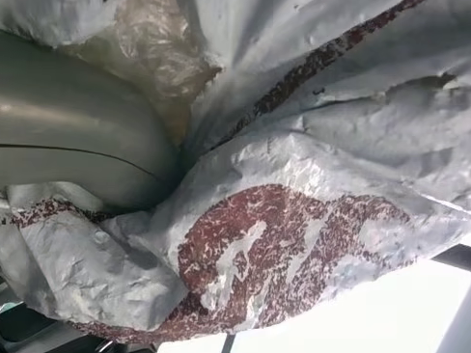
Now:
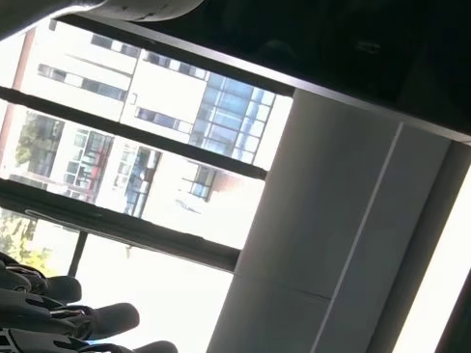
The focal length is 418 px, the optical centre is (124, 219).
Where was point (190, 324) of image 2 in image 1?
[413, 316]
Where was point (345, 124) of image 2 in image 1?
out of view
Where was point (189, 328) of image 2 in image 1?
[411, 321]
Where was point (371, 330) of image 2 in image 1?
out of view
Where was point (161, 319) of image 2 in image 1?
[372, 307]
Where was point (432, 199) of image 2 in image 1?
out of view
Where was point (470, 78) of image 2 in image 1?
out of view
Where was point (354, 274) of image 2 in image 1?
out of view
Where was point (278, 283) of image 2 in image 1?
out of view
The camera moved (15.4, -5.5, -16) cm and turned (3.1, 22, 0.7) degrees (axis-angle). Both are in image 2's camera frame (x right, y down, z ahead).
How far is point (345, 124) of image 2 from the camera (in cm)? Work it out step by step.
In image 1: out of view, so can't triangulate
Depth ≈ 206.3 cm
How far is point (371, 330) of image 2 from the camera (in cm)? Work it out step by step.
In image 1: out of view, so can't triangulate
Depth ≈ 222.8 cm
